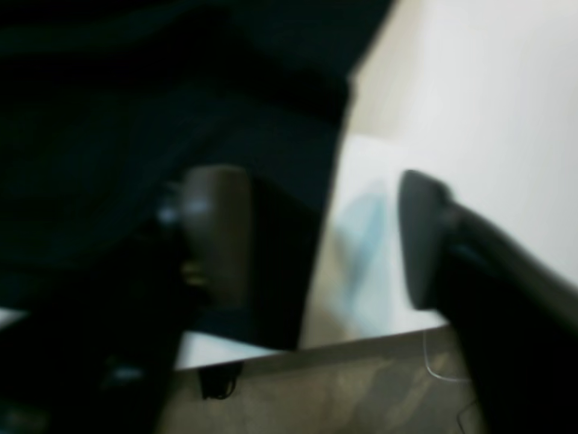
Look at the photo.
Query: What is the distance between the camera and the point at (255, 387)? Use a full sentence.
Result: Looking through the camera, the point at (255, 387) is about 95.4 cm away.
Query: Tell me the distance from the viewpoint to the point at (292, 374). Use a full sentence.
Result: The depth of the point at (292, 374) is 95.1 cm.
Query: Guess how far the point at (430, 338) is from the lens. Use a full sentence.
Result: Looking through the camera, the point at (430, 338) is about 94.2 cm away.
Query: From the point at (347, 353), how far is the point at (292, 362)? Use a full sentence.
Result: The vector from the point at (347, 353) to the point at (292, 362) has a length of 16.0 cm.
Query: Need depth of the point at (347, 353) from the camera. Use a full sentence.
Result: The camera depth at the point at (347, 353) is 94.4 cm.
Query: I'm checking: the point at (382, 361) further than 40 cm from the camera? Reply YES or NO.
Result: YES.
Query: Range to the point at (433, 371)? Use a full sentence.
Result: By my estimate, the point at (433, 371) is 96.7 cm from the camera.
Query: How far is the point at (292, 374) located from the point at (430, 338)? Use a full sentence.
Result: The point at (292, 374) and the point at (430, 338) are 41.7 cm apart.
